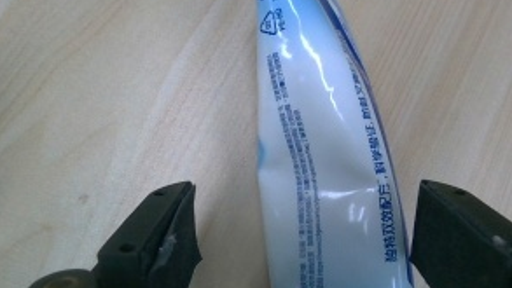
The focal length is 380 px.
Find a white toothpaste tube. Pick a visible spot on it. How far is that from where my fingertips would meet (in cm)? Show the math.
Where the fingertips would meet: pixel (301, 208), depth ≈ 11.4 cm
White toothpaste tube: pixel (334, 227), depth ≈ 10.9 cm
Ahead = object depth - fingertip depth = 10.9 - 11.4 = -0.5 cm
Right of the fingertips ≈ 0.9 cm
Down from the fingertips ≈ 0.5 cm
Distance = √(ahead² + right² + down²) = √((-0.5)² + 0.9² + 0.5²) = 1.1 cm
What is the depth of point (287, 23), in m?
0.115
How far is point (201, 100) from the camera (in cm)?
14.2
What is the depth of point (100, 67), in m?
0.138
